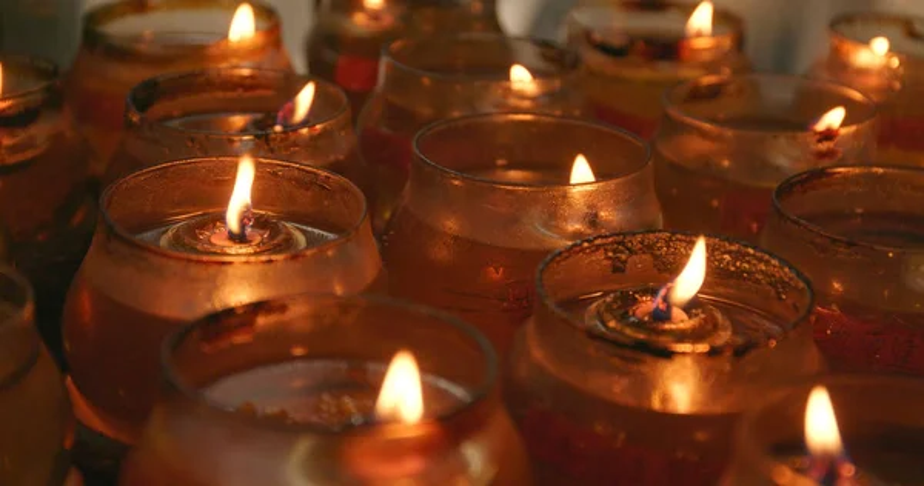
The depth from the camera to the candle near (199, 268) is 54.7 centimeters.
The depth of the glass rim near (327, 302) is 51.8 centimeters.
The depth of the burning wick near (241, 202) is 60.5 centimeters.
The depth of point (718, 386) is 52.9 centimeters.
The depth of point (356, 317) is 52.3 centimeters.
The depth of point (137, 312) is 55.9 centimeters.
